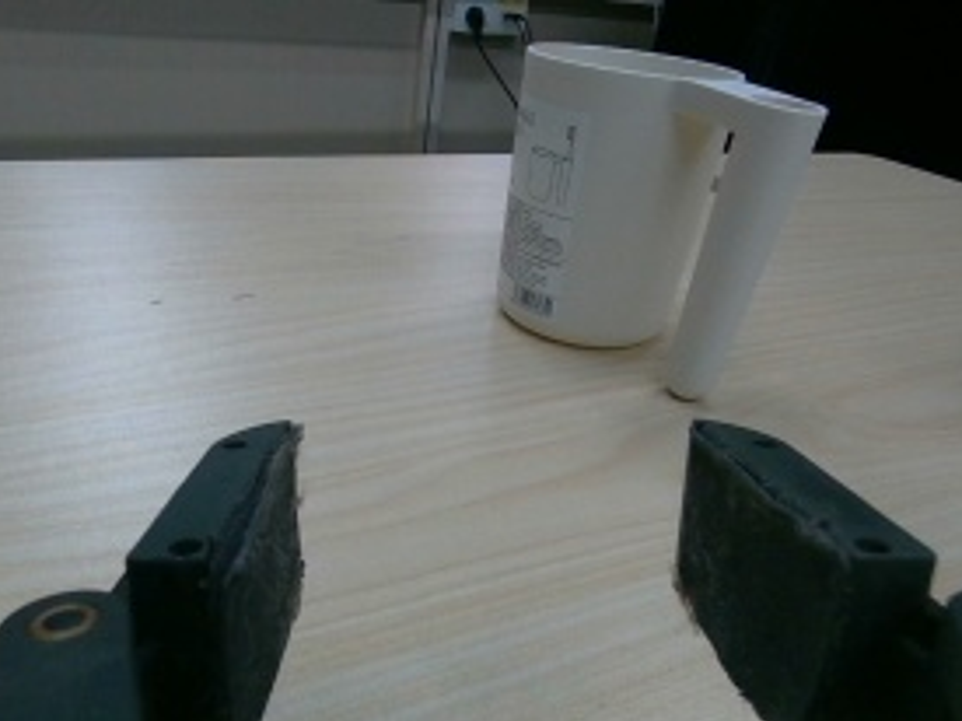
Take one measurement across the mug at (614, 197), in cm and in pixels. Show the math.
Physical size ~ 8.9 cm
Endpoints: (513, 157), (767, 258)
Size in pixels = sqrt((767 - 513)**2 + (258 - 157)**2) = 273 px
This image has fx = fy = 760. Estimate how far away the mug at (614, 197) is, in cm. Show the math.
Depth = focal length * physical size / size in pixels = 760 * 8.9 / 273 = 24.8 cm
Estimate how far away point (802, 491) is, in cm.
8.1
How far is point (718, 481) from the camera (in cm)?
9.2
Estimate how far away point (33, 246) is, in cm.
30.6
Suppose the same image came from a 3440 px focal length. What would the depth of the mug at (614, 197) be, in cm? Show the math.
Depth = focal length * physical size / size in pixels = 3440 * 8.9 / 273 = 112.1 cm
